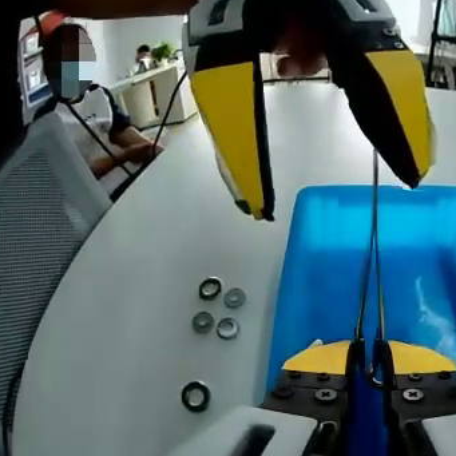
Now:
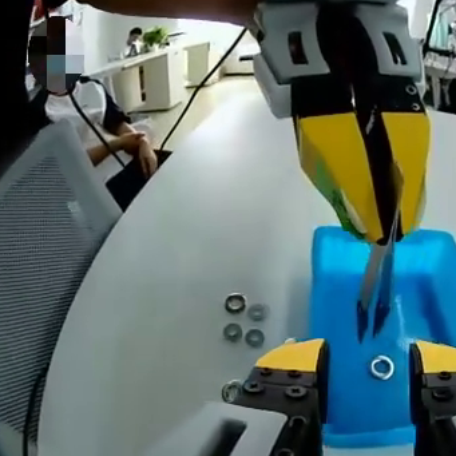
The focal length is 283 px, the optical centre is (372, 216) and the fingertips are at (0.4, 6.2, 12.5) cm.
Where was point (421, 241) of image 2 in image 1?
[437, 201]
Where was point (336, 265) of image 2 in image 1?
[330, 239]
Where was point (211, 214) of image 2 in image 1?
[198, 198]
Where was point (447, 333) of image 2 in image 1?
out of view
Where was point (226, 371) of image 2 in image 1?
[194, 366]
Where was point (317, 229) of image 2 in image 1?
[300, 192]
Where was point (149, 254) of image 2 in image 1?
[130, 242]
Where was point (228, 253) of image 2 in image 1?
[209, 236]
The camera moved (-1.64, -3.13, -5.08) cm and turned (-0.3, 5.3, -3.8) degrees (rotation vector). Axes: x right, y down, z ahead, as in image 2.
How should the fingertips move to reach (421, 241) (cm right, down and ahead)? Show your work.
Same point in image 1: (437, 201)
Lens distortion: small
Corrected for the turn = (437, 201) rotated by (0.3, -5.3, 3.8) degrees = (411, 203)
Parallax in y = 203 - 241 = -38 px
Pixels from centre = 203 - 216 = -13 px
Depth = (focal length * move down - pixels from centre * move ahead) / parallax = (283 * (-3.13) - (-13) * (-5.08)) / (-38) = (-885.79 - 66.04) / (-38) = -951.83 / (-38) = 25.0 cm
Right of the camera ≈ 4.5 cm
Down from the camera ≈ 2.3 cm
From the fingertips = (right, down, depth) - fingertips = (4.5, 2.3, 25.0) - (0.4, 6.2, 12.5) = (4.1, -3.9, 12.5) cm
Would closing now pinch that exact spot? no
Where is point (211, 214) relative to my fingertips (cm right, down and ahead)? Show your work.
Same point in image 1: (198, 198)
Lens distortion: too large to triangulate
Depth ≈ 29.1 cm
Right of the camera ≈ -18.6 cm
Down from the camera ≈ -0.2 cm
From the fingertips = (right, down, depth) - fingertips = (-18.6, -0.2, 29.1) - (0.4, 6.2, 12.5) = (-19.0, -6.4, 16.6) cm
Would closing now pinch that exact spot? no
